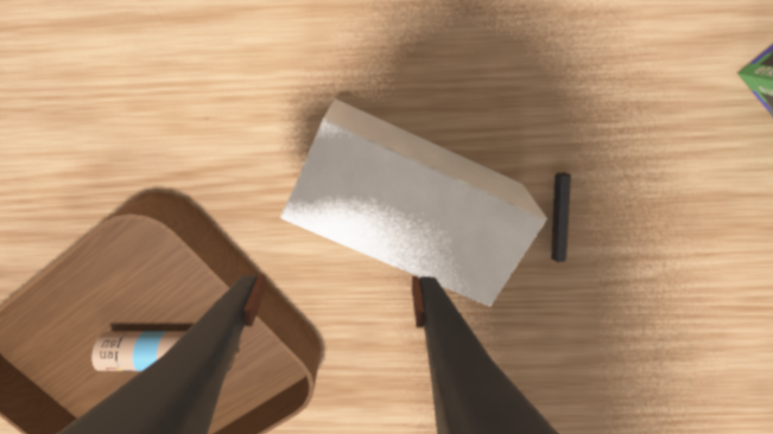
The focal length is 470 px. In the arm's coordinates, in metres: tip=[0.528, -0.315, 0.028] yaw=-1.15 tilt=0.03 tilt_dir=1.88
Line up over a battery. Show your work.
Battery: at (132, 350)
Spot straight below the gripper: (352, 208)
Error right in the picture ≈ -0.109 m
Error up in the picture ≈ -0.085 m
Picture right, in the arm's axes = (cos(yaw), sin(yaw)) = (cos(-1.15), sin(-1.15)) = (0.408, -0.913)
Picture up, in the arm's axes = (-sin(yaw), cos(yaw)) = (0.913, 0.408)
Move = error right × picture right + error up × picture up = -0.109 × (0.408, -0.913) + (-0.085) × (0.913, 0.408) = (-0.122, 0.065) m
Goal = tip + move = (0.528, -0.315) + (-0.122, 0.065) = (0.406, -0.250) m
Length of the move = √((-0.122)² + 0.065²) = 0.138 m
Already lined up (within 0.02 m)? 0.138 ≥ 0.02, so no
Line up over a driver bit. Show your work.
Driver bit: at (561, 216)
Spot straight below the gripper: (352, 208)
Error right in the picture ≈ 0.090 m
Error up in the picture ≈ -0.016 m
Picture right, in the arm's axes = (cos(yaw), sin(yaw)) = (cos(-1.15), sin(-1.15)) = (0.408, -0.913)
Picture up, in the arm's axes = (-sin(yaw), cos(yaw)) = (0.913, 0.408)
Move = error right × picture right + error up × picture up = 0.090 × (0.408, -0.913) + (-0.016) × (0.913, 0.408) = (0.022, -0.089) m
Goal = tip + move = (0.528, -0.315) + (0.022, -0.089) = (0.550, -0.404) m
Length of the move = √(0.022² + (-0.089)²) = 0.092 m
Already lined up (within 0.02 m)? 0.092 ≥ 0.02, so no
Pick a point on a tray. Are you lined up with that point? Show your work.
Tray: at (134, 295)
Spot straight below the gripper: (352, 208)
Error right in the picture ≈ -0.114 m
Error up in the picture ≈ -0.065 m
Picture right, in the arm's axes = (cos(yaw), sin(yaw)) = (cos(-1.15), sin(-1.15)) = (0.408, -0.913)
Picture up, in the arm's axes = (-sin(yaw), cos(yaw)) = (0.913, 0.408)
Move = error right × picture right + error up × picture up = -0.114 × (0.408, -0.913) + (-0.065) × (0.913, 0.408) = (-0.106, 0.078) m
Goal = tip + move = (0.528, -0.315) + (-0.106, 0.078) = (0.422, -0.237) m
Length of the move = √((-0.106)² + 0.078²) = 0.132 m
Lined up (within 0.02 m)? 0.132 ≥ 0.02, so no
